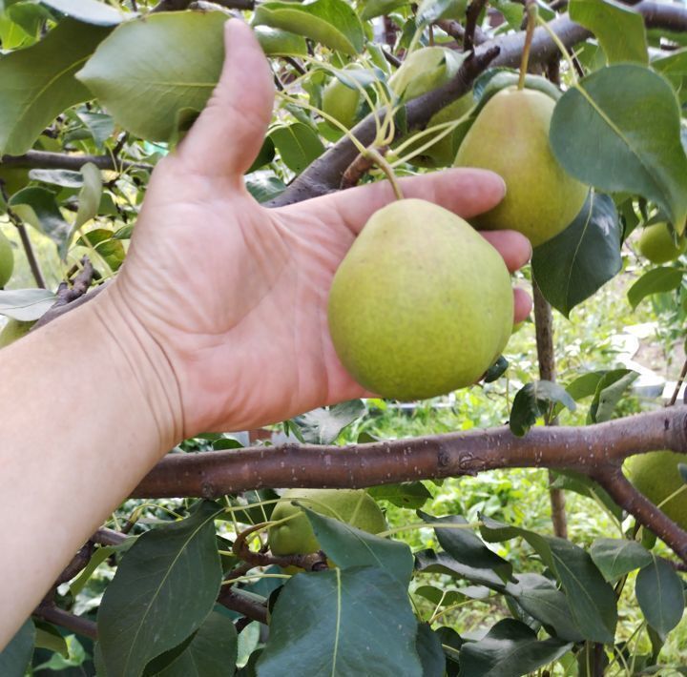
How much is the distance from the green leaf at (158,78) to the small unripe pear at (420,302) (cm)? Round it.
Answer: Just about 15 cm.
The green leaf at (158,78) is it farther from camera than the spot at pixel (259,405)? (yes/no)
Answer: No
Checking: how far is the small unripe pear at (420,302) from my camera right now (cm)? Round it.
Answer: Estimated at 47 cm.
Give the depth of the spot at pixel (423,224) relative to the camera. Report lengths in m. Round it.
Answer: Around 0.49 m.
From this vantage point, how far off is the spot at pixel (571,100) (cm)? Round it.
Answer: Depth: 50 cm.
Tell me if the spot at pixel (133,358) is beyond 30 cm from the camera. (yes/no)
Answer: Yes
